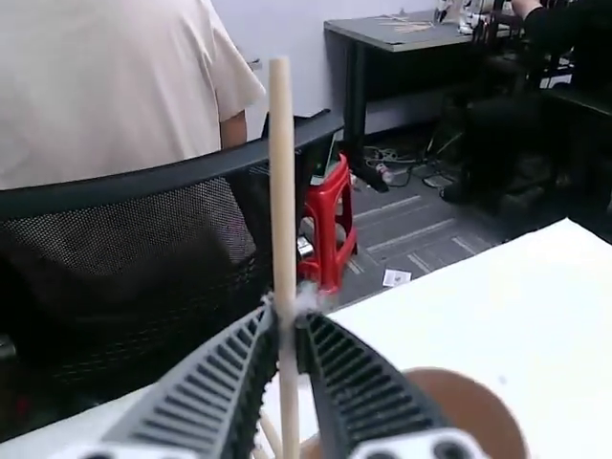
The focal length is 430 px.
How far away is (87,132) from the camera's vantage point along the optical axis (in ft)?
1.578

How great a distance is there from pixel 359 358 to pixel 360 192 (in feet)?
6.374

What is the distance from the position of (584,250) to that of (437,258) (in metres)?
1.078

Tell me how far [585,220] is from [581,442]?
4.652 feet

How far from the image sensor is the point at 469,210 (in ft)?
6.077

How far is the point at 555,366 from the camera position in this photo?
0.419m

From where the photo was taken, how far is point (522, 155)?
1.655m

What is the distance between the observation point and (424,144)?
2351mm

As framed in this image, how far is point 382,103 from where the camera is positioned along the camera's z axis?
2284 millimetres

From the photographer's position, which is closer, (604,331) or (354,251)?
(604,331)

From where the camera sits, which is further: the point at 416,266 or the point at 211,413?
the point at 416,266

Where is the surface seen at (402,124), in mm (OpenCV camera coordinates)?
(537, -584, 2406)

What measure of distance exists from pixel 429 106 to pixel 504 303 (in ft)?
6.966

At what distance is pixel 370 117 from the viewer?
230.1cm

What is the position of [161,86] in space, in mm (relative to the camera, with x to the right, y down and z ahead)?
(-169, -168, 508)

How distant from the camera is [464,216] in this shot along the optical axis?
71.80 inches

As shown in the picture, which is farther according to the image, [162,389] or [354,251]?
[354,251]

